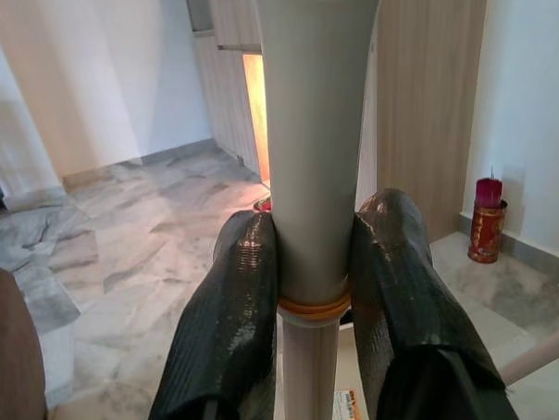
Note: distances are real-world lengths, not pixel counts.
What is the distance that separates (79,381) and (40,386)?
0.15 m

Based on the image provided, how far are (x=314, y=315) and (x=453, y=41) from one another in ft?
4.17

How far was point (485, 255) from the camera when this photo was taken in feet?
4.26

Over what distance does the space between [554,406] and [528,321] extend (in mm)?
253

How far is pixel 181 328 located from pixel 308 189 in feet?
0.12

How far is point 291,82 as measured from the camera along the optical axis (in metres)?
0.07

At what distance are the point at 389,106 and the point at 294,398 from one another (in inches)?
43.09

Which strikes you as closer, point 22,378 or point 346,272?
point 346,272

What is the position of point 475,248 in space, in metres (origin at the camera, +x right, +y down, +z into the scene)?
(0.686, 0.136, 1.310)

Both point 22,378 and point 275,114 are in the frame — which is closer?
point 275,114

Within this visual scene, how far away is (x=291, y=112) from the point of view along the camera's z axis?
0.07 m

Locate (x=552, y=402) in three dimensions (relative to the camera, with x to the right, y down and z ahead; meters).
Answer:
(0.640, 0.452, 0.882)

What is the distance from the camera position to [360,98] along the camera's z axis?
2.87 inches

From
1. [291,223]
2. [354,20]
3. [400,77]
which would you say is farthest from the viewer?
[400,77]

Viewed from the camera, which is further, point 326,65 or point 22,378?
point 22,378

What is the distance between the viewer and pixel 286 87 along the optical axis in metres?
0.07

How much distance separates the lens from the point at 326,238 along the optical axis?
8.5cm

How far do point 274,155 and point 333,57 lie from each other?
24mm

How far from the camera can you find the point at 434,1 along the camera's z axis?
1.04 metres

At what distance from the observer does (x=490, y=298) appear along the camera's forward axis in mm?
1173

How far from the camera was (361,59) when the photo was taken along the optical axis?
68 millimetres

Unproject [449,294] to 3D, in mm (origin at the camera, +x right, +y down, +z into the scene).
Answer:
(31, 16, 69)

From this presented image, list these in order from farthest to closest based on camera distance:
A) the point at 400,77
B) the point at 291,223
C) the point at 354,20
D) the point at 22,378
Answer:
the point at 400,77, the point at 22,378, the point at 291,223, the point at 354,20
